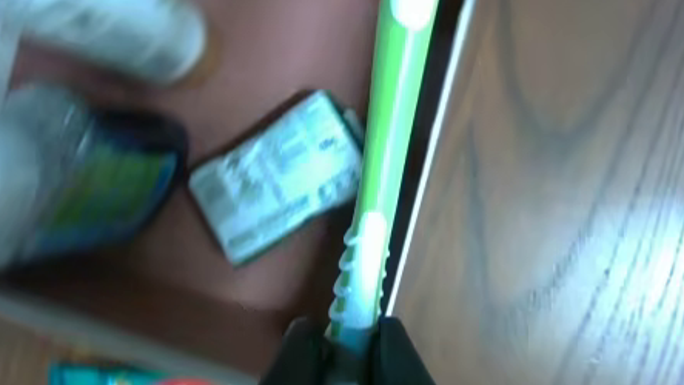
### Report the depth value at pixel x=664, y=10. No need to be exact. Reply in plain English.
In this image, the depth of pixel x=664, y=10 is roughly 25 centimetres.

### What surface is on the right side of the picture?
Brown wood with visible grain

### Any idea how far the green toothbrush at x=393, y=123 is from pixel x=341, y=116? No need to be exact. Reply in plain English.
The real-world distance between the green toothbrush at x=393, y=123 and pixel x=341, y=116 is approximately 17 centimetres.

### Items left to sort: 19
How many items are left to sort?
There are 19 items left to sort.

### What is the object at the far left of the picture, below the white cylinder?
It is a blurry container with a green and blue label.

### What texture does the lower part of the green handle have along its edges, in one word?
Ridged

